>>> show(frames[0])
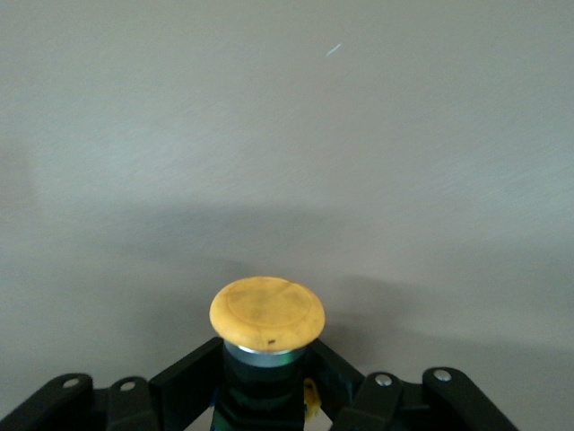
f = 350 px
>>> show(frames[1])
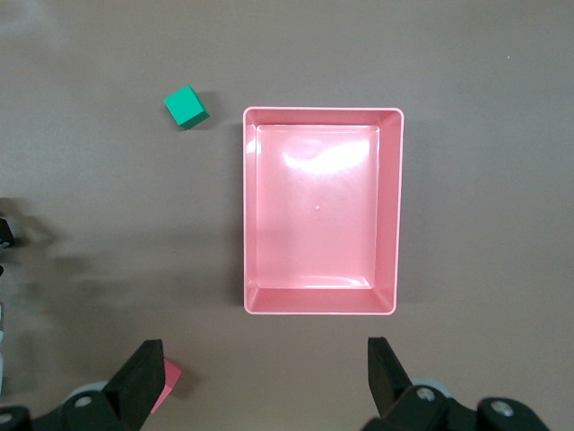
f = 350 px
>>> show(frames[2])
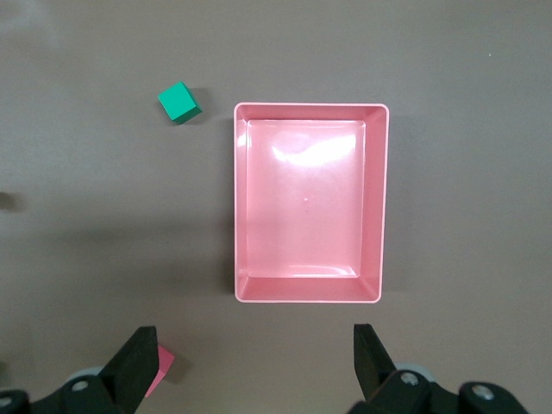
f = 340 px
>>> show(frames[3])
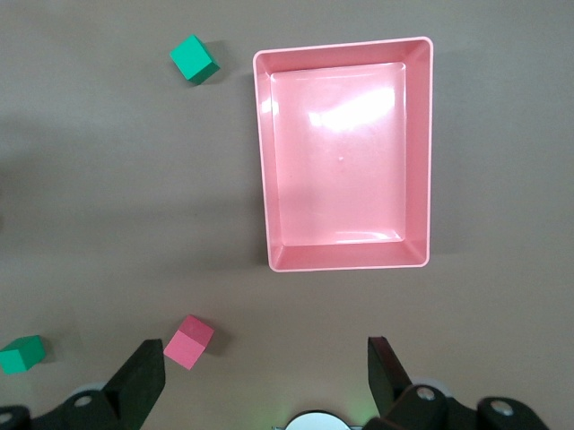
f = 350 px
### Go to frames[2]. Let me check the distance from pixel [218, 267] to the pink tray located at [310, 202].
About 0.220 meters.

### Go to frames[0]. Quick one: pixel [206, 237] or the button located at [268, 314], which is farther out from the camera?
Pixel [206, 237].

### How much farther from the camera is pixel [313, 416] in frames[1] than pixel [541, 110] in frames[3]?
0.133 meters.

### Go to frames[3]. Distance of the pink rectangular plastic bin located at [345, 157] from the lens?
About 0.594 meters.

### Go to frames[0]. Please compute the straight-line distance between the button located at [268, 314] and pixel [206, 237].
About 0.090 meters.

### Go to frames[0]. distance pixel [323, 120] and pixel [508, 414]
About 0.183 meters.

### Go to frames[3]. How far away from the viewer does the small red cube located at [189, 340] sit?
About 0.628 meters.

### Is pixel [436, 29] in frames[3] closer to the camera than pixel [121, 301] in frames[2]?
Yes.

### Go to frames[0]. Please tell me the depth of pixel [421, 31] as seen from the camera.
About 0.183 meters.

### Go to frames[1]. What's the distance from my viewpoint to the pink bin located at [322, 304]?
About 0.594 meters.

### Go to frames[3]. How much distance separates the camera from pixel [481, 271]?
About 0.615 meters.

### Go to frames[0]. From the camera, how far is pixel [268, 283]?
About 0.137 meters.

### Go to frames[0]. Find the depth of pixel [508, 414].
About 0.181 meters.

